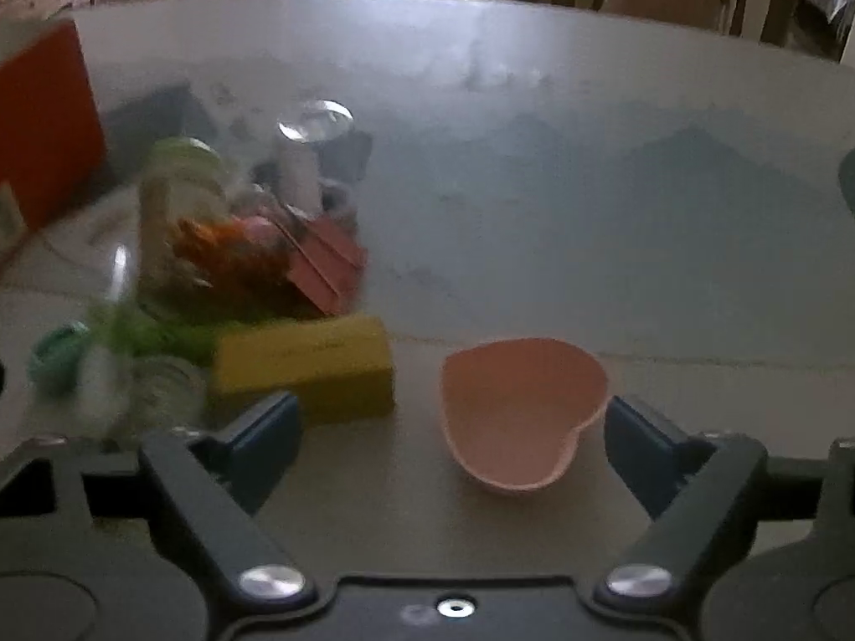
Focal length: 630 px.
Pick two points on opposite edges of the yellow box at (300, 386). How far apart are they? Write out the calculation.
True span: about 4.3 cm
Edges: (294, 322), (305, 425)
Span in the image = sqrt((305 - 294)^2 + (425 - 322)^2) = 104 px
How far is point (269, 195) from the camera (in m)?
0.330
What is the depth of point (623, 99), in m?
0.485
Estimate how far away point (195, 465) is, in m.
0.081
